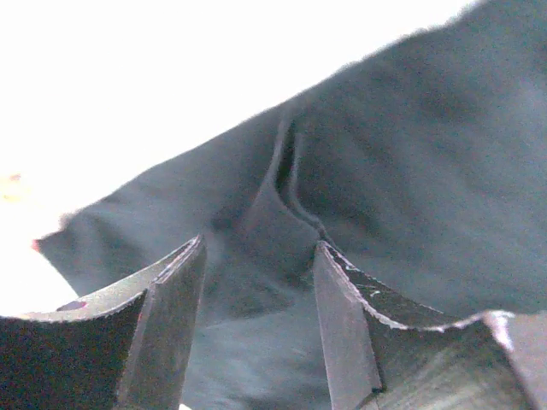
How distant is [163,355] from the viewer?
3.78 inches

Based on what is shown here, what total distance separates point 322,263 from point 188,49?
0.344 feet

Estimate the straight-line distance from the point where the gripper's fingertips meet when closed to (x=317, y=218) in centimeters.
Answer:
3.0

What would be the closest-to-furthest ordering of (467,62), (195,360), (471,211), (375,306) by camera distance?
(375,306)
(467,62)
(471,211)
(195,360)

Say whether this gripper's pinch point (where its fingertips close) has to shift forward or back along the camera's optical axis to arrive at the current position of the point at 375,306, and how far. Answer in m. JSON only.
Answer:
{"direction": "back", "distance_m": 0.072}

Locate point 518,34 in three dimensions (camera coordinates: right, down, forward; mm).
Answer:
(92, -65, 124)

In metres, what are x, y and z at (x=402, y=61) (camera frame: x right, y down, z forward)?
(0.052, -0.058, 0.131)

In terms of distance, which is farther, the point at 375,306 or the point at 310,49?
the point at 310,49

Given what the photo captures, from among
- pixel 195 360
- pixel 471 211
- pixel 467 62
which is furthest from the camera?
pixel 195 360

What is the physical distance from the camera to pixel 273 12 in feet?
0.431

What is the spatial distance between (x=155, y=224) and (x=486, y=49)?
0.530 ft

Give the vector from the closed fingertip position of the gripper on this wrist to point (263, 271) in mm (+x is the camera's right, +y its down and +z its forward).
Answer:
(2, 14, 14)

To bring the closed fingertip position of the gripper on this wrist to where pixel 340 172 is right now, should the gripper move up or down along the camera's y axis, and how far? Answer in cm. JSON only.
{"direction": "up", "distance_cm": 3.3}

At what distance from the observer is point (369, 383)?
0.065 meters

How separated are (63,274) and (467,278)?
206 mm

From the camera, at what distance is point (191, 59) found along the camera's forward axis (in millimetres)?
142

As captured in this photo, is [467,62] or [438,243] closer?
[467,62]

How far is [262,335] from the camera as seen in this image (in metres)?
0.186

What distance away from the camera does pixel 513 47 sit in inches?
4.95

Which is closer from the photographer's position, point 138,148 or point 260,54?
point 260,54

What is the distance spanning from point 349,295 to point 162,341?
5.4cm

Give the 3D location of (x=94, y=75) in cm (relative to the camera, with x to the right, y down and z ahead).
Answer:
(-8.0, -6.0, 15.0)

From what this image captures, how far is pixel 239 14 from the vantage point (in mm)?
133

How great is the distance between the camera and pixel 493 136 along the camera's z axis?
5.42 inches

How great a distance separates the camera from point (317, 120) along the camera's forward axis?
0.141 m

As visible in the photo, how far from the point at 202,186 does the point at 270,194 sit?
0.109 ft
